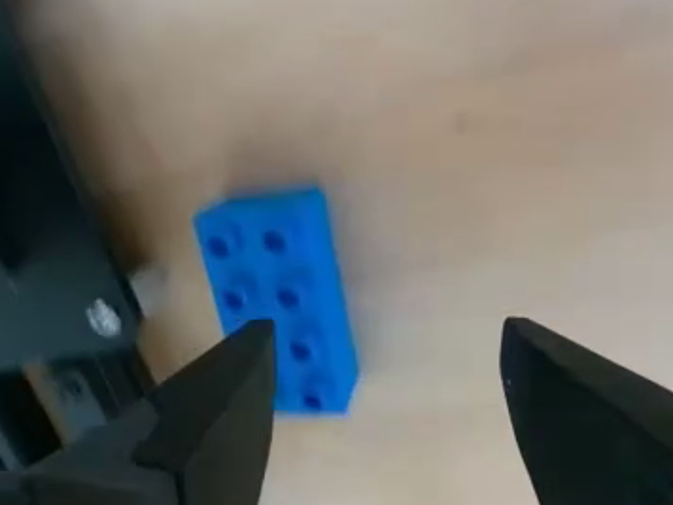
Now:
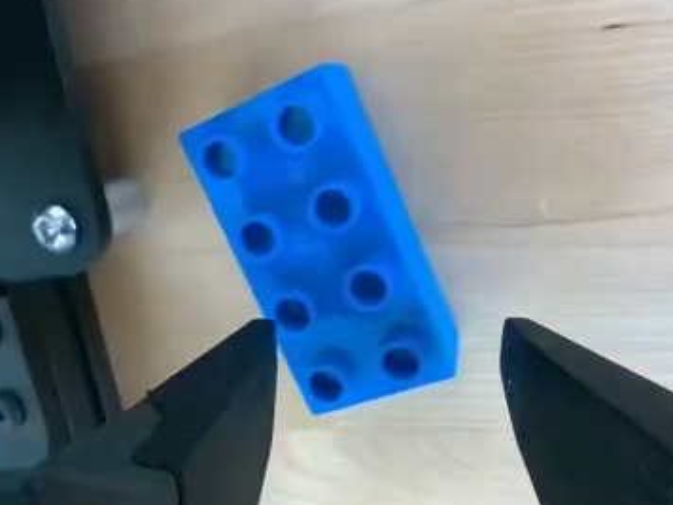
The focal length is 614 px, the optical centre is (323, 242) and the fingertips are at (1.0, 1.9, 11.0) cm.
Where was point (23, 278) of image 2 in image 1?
[88, 359]
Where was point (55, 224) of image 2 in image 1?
[101, 312]
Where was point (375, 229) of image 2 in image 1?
[310, 313]
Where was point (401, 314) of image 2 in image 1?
[317, 370]
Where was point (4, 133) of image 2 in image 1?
[59, 268]
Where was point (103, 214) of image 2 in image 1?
[132, 300]
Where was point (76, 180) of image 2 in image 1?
[109, 282]
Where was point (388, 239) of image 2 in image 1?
[316, 320]
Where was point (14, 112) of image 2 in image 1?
[63, 255]
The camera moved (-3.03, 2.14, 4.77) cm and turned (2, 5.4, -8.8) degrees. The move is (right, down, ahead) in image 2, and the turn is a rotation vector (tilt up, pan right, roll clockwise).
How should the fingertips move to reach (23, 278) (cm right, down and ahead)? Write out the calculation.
Match in image 1: (88, 359)
Lens distortion: small
With the camera's turn undone = (88, 359) rotated by (-2, -5.4, 8.8) degrees = (-1, 343)
Parallax in y = 343 - 278 = 65 px
Pixels from centre = 343 - 242 = 101 px
Depth = (focal length * move down - pixels from centre * move ahead) / parallax = (614 * 2.14 - 101 * 4.77) / 65 = (1313.96 - 481.77) / 65 = 832.19 / 65 = 12.8 cm
Right of the camera = (x - centre x) * depth / focal length = (23 - 323) * 12.8 / 614 = -6.3 cm
Down from the camera = (y - centre y) * depth / focal length = (278 - 242) * 12.8 / 614 = 0.8 cm
Offset = (right, down, depth) - fingertips = (-6.3, 0.8, 12.8) - (1.0, 1.9, 11.0) = (-7.3, -1.1, 1.8) cm
Between the fingers? no
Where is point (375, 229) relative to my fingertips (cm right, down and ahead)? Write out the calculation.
Match in image 1: (310, 313)
Lens distortion: small
With the camera's turn undone = (310, 313) rotated by (-2, -5.4, 8.8) degrees = (239, 328)
Parallax in x = 239 - 375 = -136 px
Pixels from centre = 239 - 323 = -84 px
Depth = (focal length * move right - pixels from centre * move ahead) / parallax = (614 * (-3.03) - (-84) * 4.77) / (-136) = (-1860.42 - (-400.68)) / (-136) = -1459.74 / (-136) = 10.7 cm
Right of the camera = (x - centre x) * depth / focal length = (375 - 323) * 10.7 / 614 = 0.9 cm
Down from the camera = (y - centre y) * depth / focal length = (229 - 242) * 10.7 / 614 = -0.2 cm
Offset = (right, down, depth) - fingertips = (0.9, -0.2, 10.7) - (1.0, 1.9, 11.0) = (-0.1, -2.1, -0.3) cm
Between the fingers? no
